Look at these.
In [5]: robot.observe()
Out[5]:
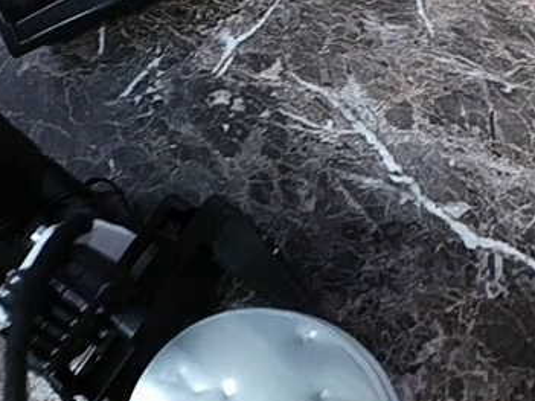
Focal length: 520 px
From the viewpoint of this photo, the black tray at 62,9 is 353 millimeters away.
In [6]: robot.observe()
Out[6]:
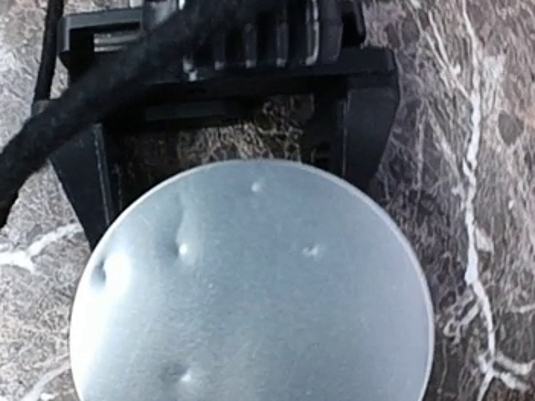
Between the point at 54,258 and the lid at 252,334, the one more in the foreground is the lid at 252,334.
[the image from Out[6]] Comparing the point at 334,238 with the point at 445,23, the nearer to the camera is the point at 334,238.
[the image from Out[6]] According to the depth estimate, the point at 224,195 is 119 millimeters from the camera.
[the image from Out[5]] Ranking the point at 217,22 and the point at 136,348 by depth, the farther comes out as the point at 217,22.
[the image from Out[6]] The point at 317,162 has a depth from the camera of 200 millimeters.
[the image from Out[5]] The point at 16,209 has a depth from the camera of 214 millimeters.
